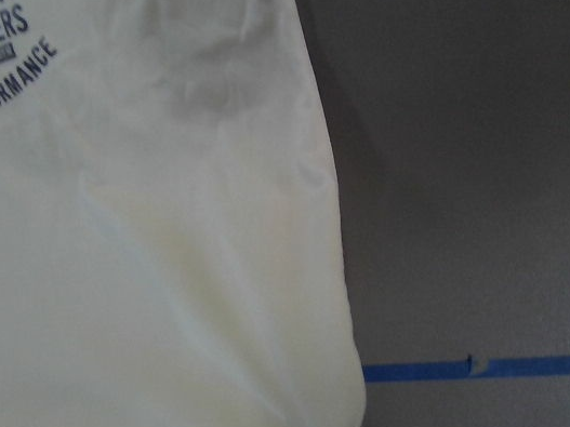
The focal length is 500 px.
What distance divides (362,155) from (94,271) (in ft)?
0.516

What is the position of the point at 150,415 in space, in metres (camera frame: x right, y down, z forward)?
(-0.072, 0.108, 0.267)

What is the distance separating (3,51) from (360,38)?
0.598 ft

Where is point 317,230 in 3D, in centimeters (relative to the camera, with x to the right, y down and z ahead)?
(1.5, 0.8, 22.9)

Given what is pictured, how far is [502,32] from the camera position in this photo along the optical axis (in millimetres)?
201

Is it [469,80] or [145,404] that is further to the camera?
[145,404]

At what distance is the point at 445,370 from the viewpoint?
0.251 m

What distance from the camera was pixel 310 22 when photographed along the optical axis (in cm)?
21.9

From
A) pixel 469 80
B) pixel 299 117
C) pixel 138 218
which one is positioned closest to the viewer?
pixel 469 80

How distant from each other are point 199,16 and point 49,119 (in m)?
0.100

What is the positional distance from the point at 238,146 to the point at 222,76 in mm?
34

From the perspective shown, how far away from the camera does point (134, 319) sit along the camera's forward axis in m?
0.270

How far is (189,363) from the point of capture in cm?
25.8

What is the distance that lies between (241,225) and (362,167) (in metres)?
0.064

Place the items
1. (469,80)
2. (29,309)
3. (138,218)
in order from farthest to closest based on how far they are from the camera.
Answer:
(29,309) → (138,218) → (469,80)

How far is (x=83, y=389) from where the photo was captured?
11.11 inches

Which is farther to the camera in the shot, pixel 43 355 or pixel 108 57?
pixel 43 355

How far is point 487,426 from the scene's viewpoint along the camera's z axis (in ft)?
0.837

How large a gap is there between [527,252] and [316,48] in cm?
13.2

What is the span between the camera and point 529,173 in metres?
0.214

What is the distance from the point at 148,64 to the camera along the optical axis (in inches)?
9.57

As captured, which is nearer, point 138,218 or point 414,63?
point 414,63

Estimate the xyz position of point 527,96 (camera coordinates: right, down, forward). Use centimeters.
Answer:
(10.0, -4.8, 20.5)
